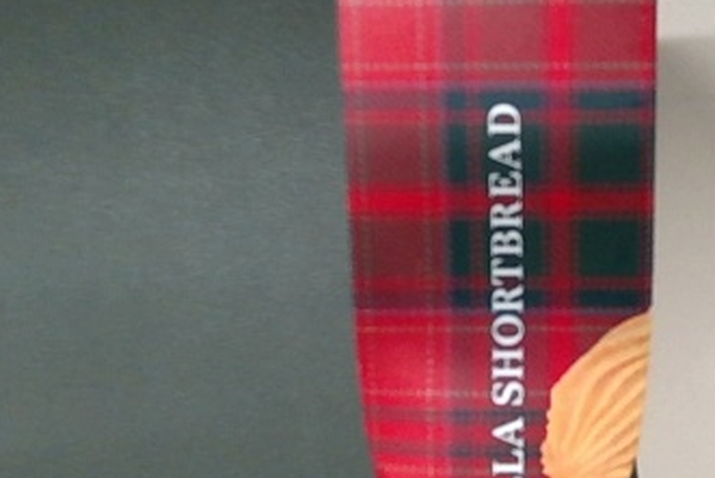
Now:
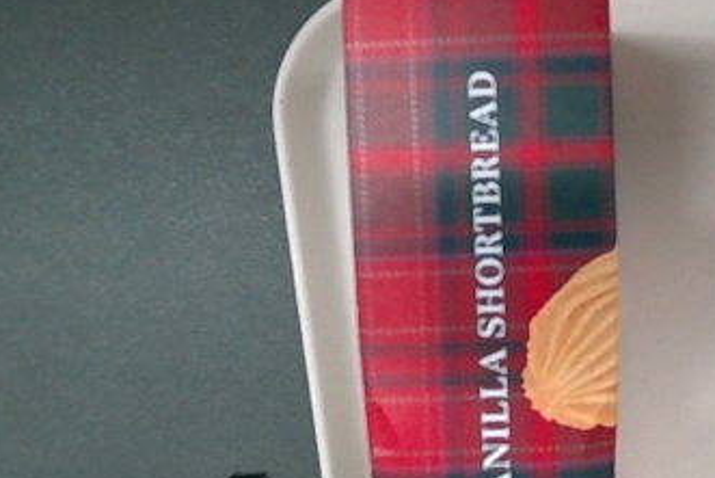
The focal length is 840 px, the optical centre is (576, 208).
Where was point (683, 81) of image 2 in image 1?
out of view
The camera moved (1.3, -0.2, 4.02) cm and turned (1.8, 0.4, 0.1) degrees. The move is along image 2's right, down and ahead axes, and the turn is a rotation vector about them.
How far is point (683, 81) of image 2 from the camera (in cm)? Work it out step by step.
In image 1: out of view, so can't triangulate
Estimated depth ~ 22.5 cm
